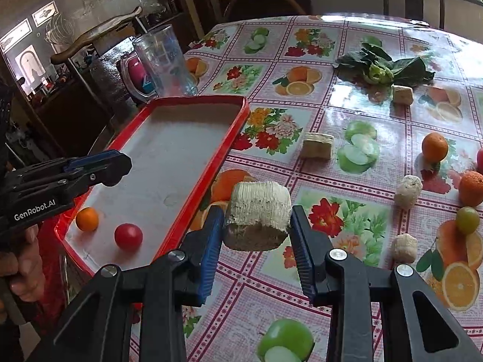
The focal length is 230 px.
How wide is the beige chunk near 258,215, for grasping purposes?
Answer: Looks like 3.1 centimeters.
Tell me which of the red tomato-like fruit near 127,235 and the beige chunk near 258,215 is more distant from the lens.
Answer: The red tomato-like fruit is farther.
Estimate the camera's range to the small green round fruit near 289,333.
Answer: Roughly 13.7 centimeters.
